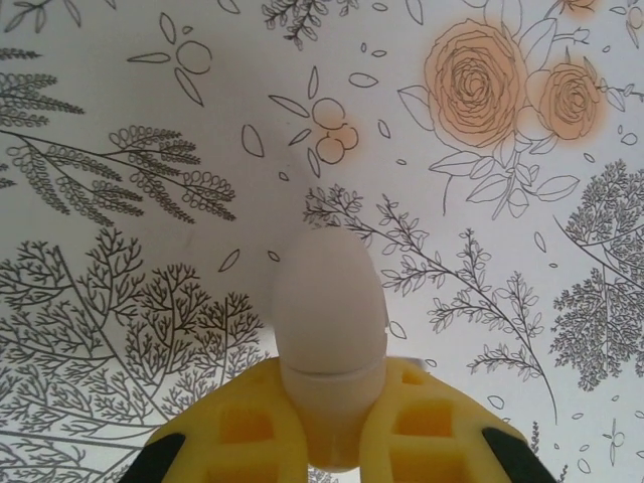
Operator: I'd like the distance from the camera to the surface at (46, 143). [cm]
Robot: 8.8 centimeters.
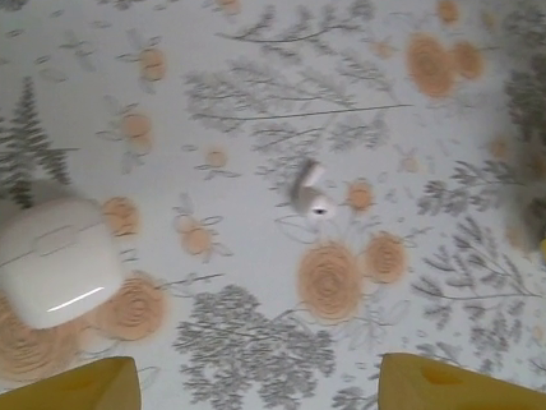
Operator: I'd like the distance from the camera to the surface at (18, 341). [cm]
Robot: 18.8 centimeters.
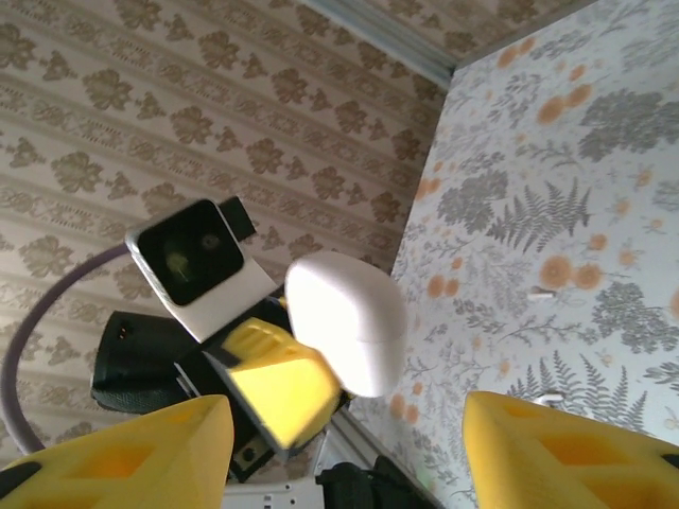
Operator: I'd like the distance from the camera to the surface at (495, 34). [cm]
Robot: 75.3 centimeters.
